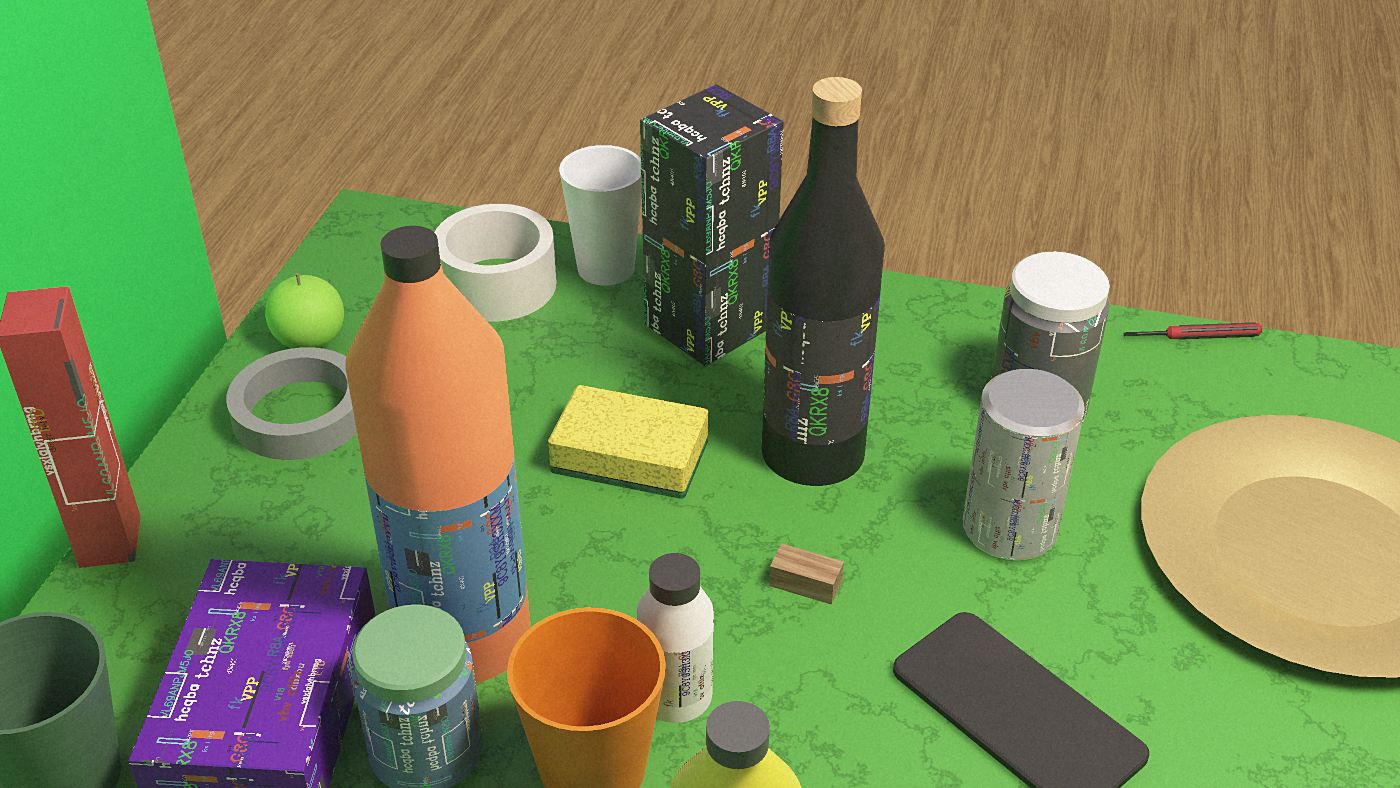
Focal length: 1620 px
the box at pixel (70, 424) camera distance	1.02 metres.
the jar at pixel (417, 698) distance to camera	0.90 metres.
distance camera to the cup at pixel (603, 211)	1.29 metres.
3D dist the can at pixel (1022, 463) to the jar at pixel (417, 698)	0.41 metres.
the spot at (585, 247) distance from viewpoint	1.32 metres.
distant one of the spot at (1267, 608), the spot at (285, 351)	The spot at (285, 351).
